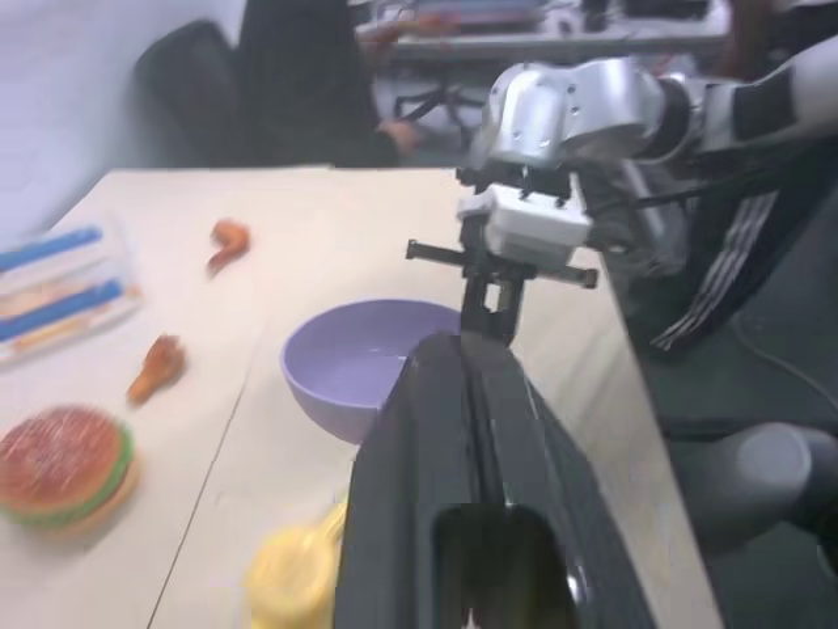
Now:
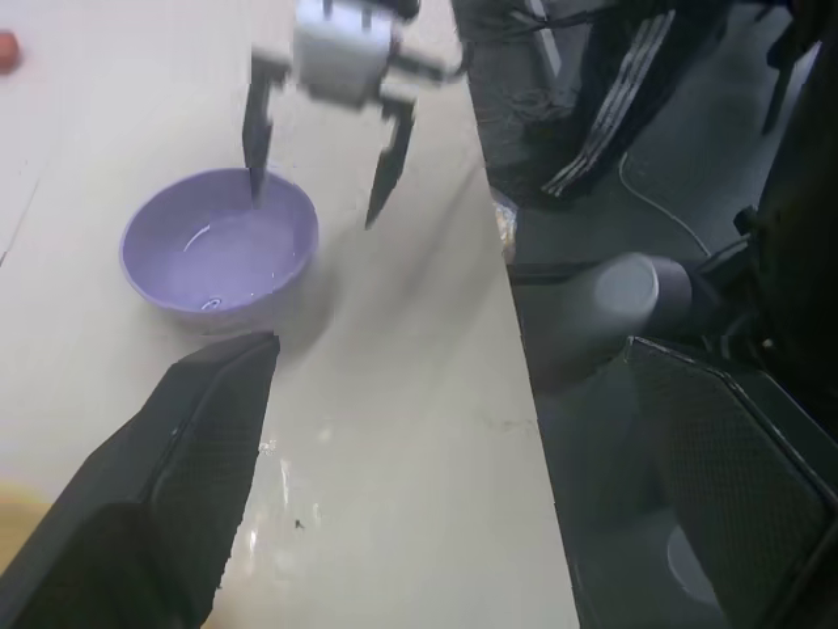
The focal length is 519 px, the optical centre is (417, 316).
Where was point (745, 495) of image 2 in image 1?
on the gripper
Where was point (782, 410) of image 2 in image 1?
on the gripper
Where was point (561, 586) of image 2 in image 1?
out of view
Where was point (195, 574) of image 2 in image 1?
on the gripper
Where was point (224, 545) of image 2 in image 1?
on the gripper
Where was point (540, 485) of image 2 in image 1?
out of view
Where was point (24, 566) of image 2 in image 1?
on the gripper
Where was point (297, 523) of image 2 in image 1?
out of view
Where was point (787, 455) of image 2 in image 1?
on the gripper
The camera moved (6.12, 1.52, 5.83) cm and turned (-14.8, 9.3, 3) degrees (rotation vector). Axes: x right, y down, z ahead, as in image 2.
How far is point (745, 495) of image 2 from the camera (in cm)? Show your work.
Match in image 1: it moves with the camera, so can't triangulate
Estimated depth: about 6.9 cm
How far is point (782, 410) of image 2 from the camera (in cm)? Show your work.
Match in image 1: it moves with the camera, so can't triangulate
Estimated depth: about 6.9 cm
